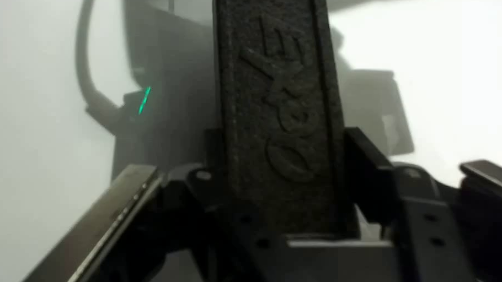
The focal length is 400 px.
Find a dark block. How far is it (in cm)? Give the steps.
Pixel: (277, 91)
Edges: (221, 110), (339, 95)
Size in pixels = sqrt((339 - 221)^2 + (110 - 95)^2) = 119 px
True size: about 4.7 cm
Distance = focal length * true size / size in pixels = 400 * 4.7 / 119 = 15.8 cm
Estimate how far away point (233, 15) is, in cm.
17.0
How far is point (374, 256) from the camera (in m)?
0.093
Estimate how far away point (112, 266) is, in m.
0.093
